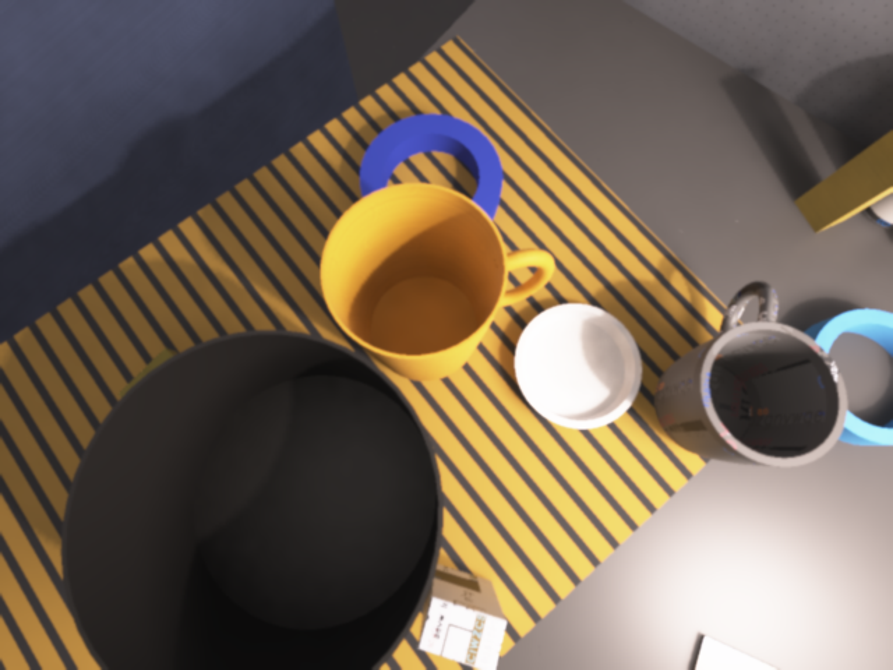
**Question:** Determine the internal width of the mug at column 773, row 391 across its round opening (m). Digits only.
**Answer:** 0.076

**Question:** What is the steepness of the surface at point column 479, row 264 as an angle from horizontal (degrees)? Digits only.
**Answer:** 87

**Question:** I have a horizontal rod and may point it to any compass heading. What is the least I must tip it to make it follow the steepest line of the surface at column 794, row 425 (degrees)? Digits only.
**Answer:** 87

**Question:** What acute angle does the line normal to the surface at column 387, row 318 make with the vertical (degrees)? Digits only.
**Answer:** 0

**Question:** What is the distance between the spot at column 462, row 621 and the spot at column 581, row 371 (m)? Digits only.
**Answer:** 0.192

